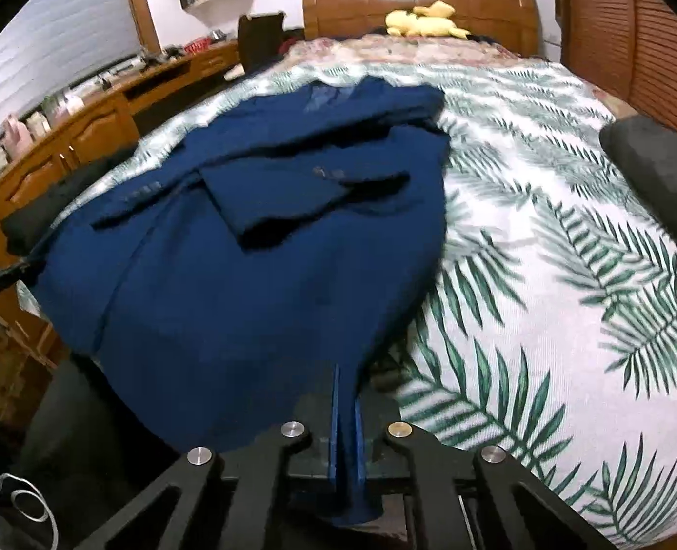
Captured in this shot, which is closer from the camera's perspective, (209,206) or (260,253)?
(260,253)

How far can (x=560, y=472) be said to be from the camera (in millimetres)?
71

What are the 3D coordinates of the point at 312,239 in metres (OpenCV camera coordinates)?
(-0.014, -0.020, 0.167)

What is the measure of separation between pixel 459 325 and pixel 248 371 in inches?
3.73

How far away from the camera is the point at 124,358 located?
0.427 ft

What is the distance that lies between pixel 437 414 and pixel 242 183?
0.207 m

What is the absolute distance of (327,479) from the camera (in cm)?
5.9

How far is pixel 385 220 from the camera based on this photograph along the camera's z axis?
0.564ft

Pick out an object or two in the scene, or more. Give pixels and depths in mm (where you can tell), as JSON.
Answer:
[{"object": "wooden worktop", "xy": [102, 108]}, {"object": "yellow soft toy", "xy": [424, 21]}, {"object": "coat", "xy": [259, 264], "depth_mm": 162}]

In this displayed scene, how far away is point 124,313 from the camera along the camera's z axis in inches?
5.71

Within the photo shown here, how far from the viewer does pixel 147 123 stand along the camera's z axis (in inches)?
44.84

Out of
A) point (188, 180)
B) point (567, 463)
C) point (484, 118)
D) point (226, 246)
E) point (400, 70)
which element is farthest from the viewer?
point (400, 70)

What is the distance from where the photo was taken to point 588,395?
0.088 metres

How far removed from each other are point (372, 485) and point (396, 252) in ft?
0.375

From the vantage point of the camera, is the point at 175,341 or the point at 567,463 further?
the point at 175,341

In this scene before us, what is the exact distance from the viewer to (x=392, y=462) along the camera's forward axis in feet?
0.213

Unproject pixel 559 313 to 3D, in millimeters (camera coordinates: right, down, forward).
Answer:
(109, 17, 119)

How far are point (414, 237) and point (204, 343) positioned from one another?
0.397 ft
